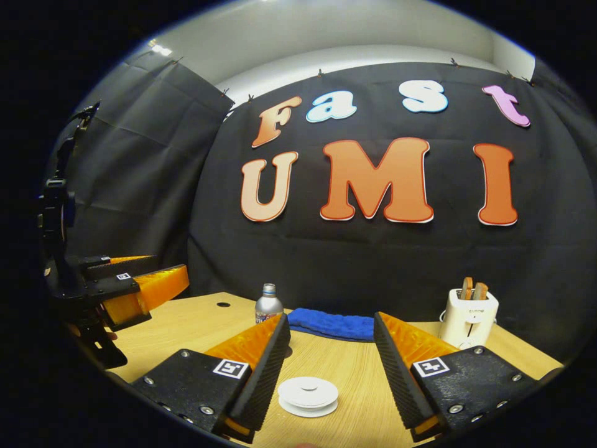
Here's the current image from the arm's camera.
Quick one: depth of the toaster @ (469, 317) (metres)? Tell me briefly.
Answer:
The camera sees the toaster @ (469, 317) at a depth of 0.25 m.
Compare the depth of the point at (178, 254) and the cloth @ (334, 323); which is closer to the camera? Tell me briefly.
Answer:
For the point at (178, 254) versus the cloth @ (334, 323), closer to the camera is the cloth @ (334, 323).
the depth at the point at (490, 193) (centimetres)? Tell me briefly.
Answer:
Looking through the camera, the point at (490, 193) is about 37 cm away.
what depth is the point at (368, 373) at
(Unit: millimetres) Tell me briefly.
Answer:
From the viewpoint of this photo, the point at (368, 373) is 289 mm away.
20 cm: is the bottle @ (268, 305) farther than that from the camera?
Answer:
yes
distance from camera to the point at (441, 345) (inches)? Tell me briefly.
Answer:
The camera is separated from the point at (441, 345) by 3 in.
